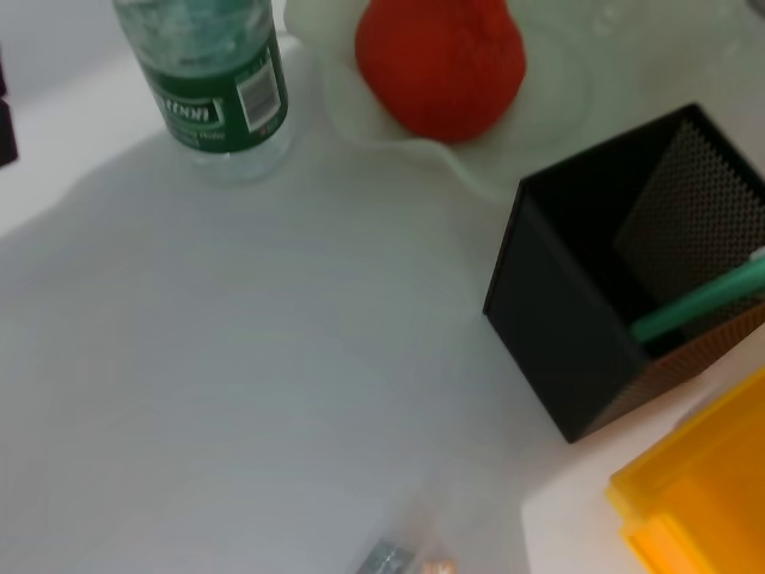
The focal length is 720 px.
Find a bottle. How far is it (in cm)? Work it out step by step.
Location: (216, 84)
Endpoints: (153, 94), (282, 71)
Span in the image = √((282 − 153)² + (94 − 71)²) = 131 px
True span ≈ 5.6 cm
Distance = focal length × true span / span in the image = 720 × 5.6 / 131 = 30.8 cm
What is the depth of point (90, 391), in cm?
31.4
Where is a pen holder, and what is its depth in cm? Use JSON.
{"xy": [598, 324], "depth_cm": 23.4}
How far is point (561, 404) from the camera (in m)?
0.293
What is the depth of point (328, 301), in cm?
33.4
